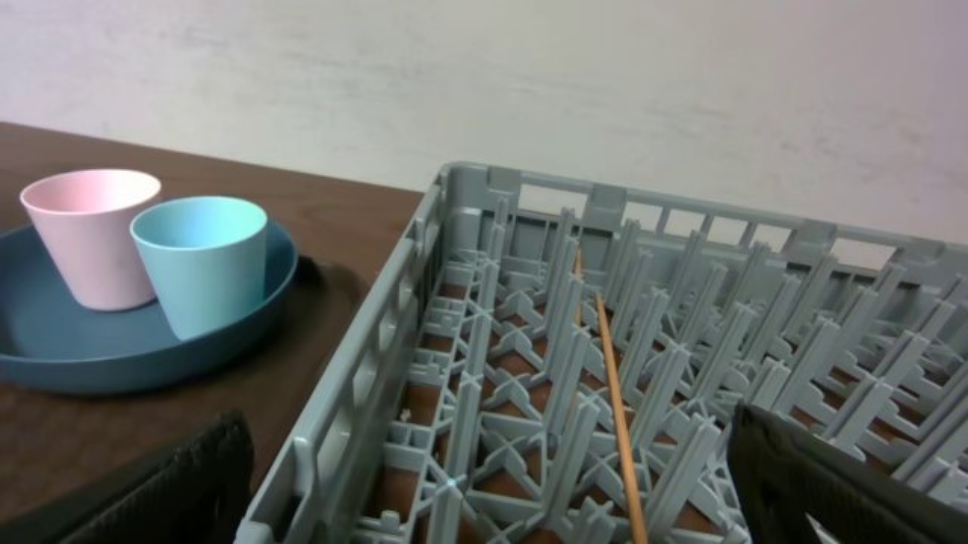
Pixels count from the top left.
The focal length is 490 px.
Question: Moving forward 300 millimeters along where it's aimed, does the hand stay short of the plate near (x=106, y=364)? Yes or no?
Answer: No

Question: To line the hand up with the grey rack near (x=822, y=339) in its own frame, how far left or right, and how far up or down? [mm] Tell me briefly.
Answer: Move the gripper 219 millimeters right and 100 millimeters down.

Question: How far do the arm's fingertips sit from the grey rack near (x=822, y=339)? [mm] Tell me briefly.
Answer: 311 millimeters, roughly.

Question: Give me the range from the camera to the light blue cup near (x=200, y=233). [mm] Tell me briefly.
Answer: Close to 336 millimeters.

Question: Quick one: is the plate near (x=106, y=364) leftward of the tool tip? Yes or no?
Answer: Yes

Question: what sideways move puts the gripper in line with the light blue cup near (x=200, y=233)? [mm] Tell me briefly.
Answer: Roughly 194 millimeters left.

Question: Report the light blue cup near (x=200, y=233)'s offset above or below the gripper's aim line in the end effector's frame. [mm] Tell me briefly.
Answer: It's 45 millimeters down.

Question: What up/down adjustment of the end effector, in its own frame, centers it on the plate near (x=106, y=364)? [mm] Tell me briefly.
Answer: Go 78 millimeters down.

